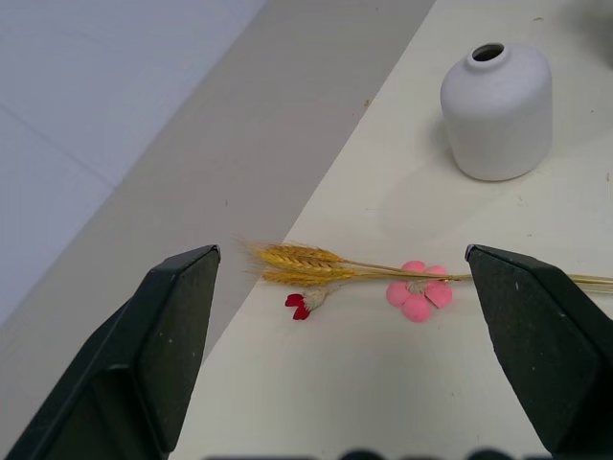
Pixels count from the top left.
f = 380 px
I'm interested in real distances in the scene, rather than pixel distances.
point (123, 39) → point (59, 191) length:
263 millimetres
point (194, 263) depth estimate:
84 millimetres
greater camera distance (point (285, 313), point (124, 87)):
Point (124, 87)
